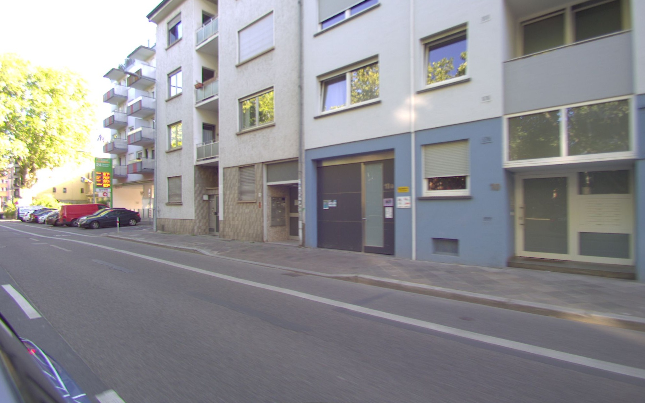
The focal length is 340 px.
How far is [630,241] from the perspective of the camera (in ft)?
23.0

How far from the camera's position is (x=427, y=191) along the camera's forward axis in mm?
8847

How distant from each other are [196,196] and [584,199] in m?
15.3

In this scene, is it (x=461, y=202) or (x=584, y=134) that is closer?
(x=584, y=134)

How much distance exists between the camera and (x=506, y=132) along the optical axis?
753 cm

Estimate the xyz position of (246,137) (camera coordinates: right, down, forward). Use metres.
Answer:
(-2.94, -2.52, 13.90)

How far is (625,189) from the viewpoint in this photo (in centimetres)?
708

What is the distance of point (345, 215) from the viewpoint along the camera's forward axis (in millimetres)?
10836

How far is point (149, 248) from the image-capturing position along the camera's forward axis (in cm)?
1401

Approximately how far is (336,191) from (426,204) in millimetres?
3223

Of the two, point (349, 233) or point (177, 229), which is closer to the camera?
point (349, 233)

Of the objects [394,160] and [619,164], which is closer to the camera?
[619,164]

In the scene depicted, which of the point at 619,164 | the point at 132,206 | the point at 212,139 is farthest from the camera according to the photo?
the point at 132,206

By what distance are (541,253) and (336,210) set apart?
225 inches

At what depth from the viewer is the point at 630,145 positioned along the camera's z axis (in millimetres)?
6260

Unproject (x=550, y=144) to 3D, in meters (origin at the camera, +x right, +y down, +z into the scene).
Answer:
(4.86, -1.12, 6.99)

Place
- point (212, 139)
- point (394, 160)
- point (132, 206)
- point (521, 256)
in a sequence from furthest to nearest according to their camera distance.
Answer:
point (132, 206) → point (212, 139) → point (394, 160) → point (521, 256)

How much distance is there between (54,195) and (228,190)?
81005 millimetres

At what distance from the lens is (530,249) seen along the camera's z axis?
8.19 m

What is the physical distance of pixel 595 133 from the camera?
6.57 m

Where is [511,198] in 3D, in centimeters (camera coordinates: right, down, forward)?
(460, -5, 794)

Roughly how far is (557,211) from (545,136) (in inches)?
74.7

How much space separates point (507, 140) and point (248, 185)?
9634 mm
